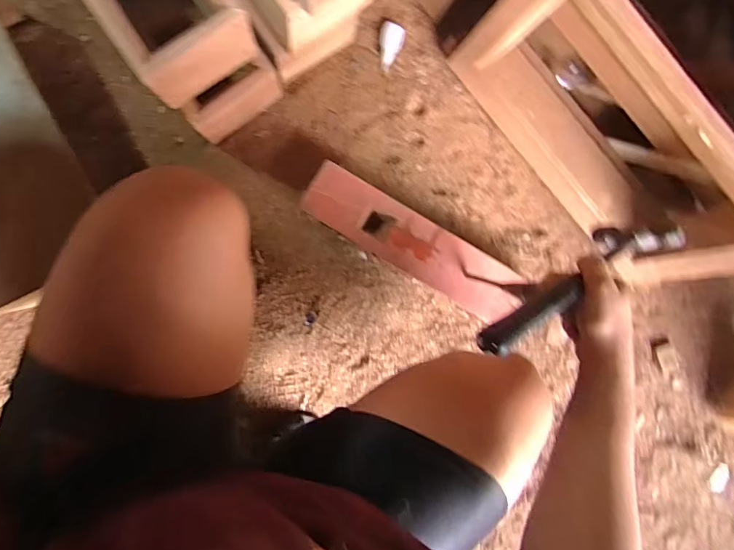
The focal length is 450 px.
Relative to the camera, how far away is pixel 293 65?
701 millimetres

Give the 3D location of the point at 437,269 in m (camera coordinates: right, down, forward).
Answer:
(0.116, -0.013, 0.782)

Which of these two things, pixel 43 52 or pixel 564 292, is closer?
pixel 564 292

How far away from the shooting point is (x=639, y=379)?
2.829ft

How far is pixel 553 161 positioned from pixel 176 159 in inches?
25.60

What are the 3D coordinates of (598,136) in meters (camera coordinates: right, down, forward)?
(0.399, -0.244, 0.801)

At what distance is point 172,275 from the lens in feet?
1.135

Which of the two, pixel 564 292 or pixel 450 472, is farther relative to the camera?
pixel 450 472

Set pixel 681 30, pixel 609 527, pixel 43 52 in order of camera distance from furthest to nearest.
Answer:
pixel 681 30 → pixel 43 52 → pixel 609 527

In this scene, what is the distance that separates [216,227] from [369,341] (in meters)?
0.508

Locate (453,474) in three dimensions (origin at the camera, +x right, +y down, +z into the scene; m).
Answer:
(0.092, 0.216, 0.533)

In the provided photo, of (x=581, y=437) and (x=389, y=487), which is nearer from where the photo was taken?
(x=581, y=437)

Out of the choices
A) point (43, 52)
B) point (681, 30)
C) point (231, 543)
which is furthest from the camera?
point (681, 30)

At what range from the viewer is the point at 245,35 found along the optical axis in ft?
1.875

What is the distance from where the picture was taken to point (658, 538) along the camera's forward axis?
0.865 metres

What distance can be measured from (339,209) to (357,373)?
0.959 feet

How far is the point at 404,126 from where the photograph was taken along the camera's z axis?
2.584 feet

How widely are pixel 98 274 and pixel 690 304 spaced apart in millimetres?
914

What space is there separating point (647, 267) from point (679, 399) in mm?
257

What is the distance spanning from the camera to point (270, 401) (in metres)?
0.807

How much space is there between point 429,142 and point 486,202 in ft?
0.491

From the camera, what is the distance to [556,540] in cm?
46.9

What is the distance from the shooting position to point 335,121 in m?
0.783
